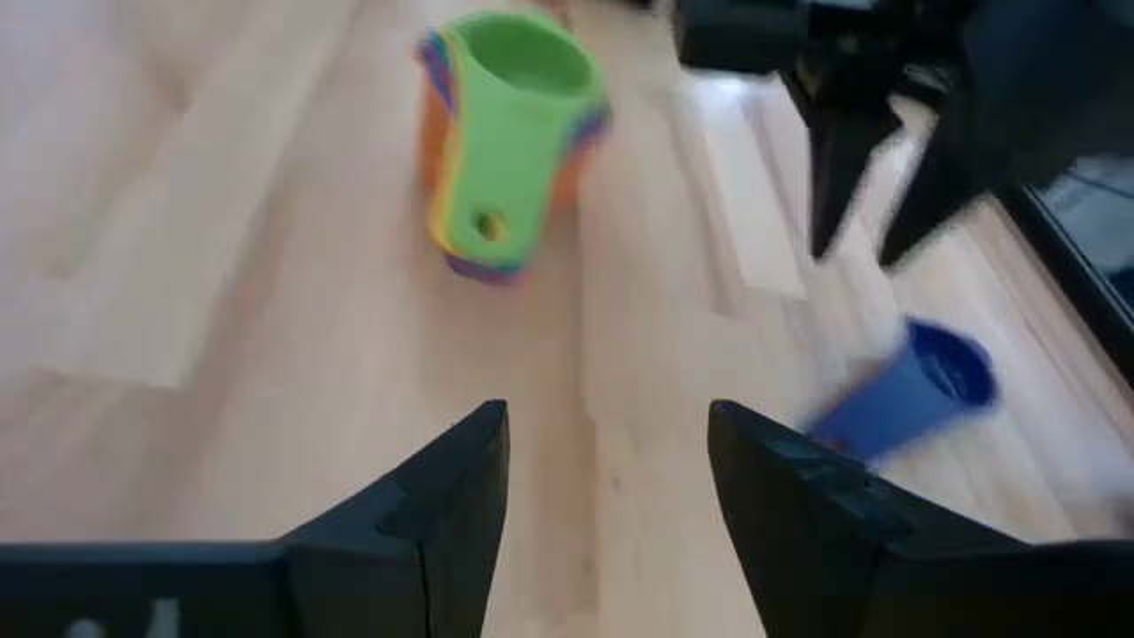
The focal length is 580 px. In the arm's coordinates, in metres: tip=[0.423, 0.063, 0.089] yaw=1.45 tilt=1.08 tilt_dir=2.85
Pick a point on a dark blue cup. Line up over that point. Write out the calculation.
Dark blue cup: pixel (931, 387)
Spot straight below the gripper: (497, 573)
Error right in the picture ≈ 0.200 m
Error up in the picture ≈ 0.099 m
Picture right, in the arm's axes = (cos(yaw), sin(yaw)) = (cos(1.45), sin(1.45)) = (0.121, 0.993)
Picture up, in the arm's axes = (-sin(yaw), cos(yaw)) = (-0.993, 0.121)
Move = error right × picture right + error up × picture up = 0.200 × (0.121, 0.993) + 0.099 × (-0.993, 0.121) = (-0.074, 0.211) m
Goal = tip + move = (0.423, 0.063) + (-0.074, 0.211) = (0.349, 0.274) m
Distance to move = √((-0.074)² + 0.211²) = 0.224 m
Lined up before the move (within 0.02 m)? 0.224 ≥ 0.02, so no
